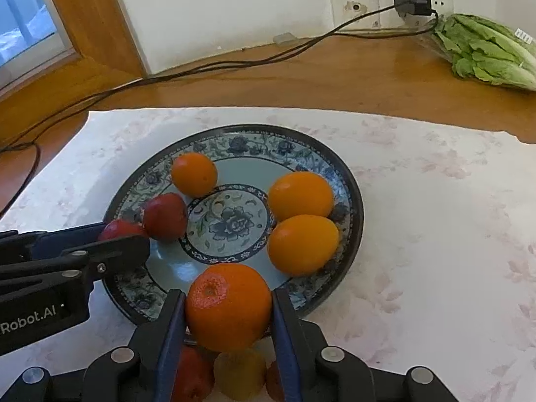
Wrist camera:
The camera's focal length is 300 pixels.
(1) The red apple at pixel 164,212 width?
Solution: around 2.8 centimeters
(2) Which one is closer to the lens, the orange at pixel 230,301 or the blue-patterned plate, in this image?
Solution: the orange
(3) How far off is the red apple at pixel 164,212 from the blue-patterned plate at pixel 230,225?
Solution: around 4.4 centimeters
